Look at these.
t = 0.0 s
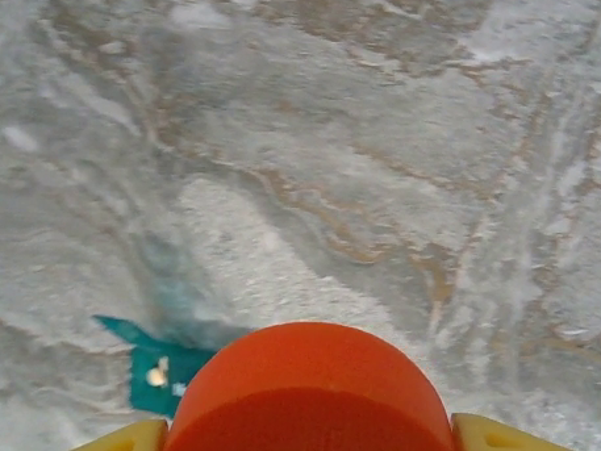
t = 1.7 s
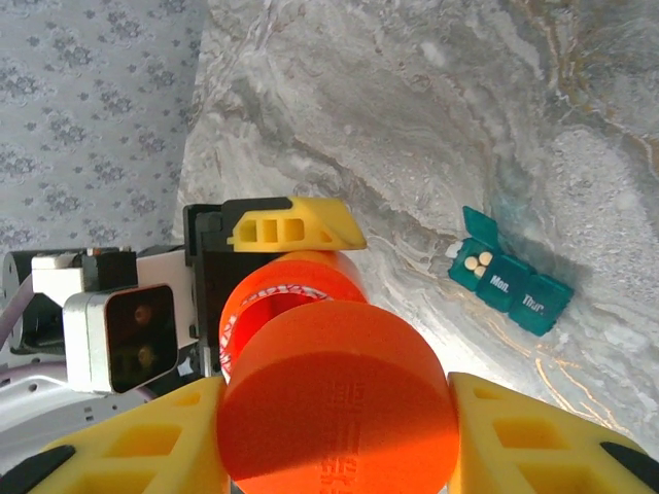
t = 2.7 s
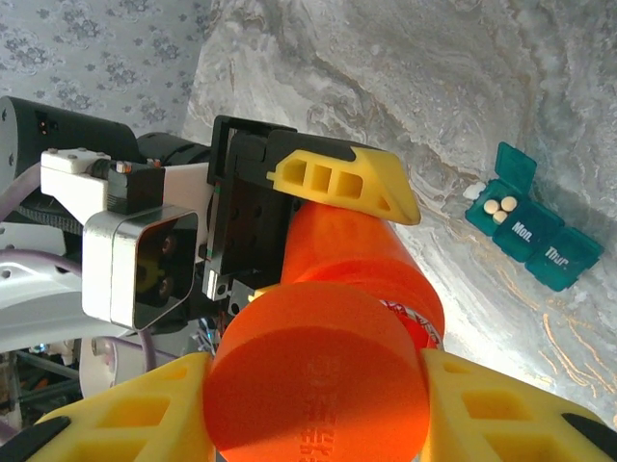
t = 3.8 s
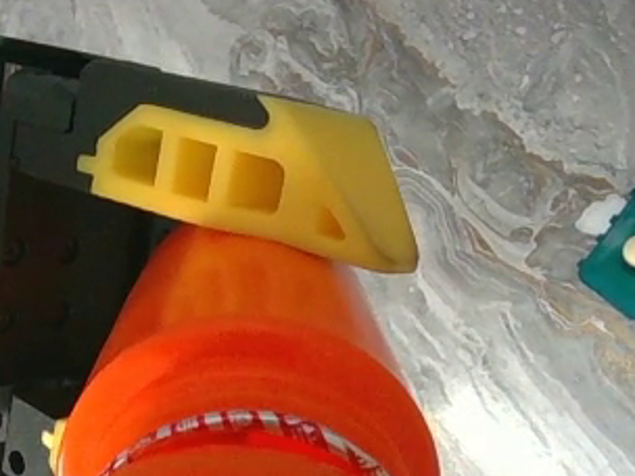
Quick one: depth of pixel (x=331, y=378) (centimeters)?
11.3 centimetres
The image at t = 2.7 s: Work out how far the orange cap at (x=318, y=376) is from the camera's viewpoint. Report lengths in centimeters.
7.5 centimetres
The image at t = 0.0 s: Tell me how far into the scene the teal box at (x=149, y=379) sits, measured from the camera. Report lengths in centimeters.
31.5 centimetres
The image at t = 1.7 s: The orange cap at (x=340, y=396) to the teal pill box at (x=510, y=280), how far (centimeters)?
26.0 centimetres
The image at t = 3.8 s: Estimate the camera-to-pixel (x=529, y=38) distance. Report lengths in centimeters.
33.4 centimetres
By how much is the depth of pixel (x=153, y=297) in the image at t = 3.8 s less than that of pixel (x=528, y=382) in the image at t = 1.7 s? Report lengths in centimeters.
18.2 centimetres
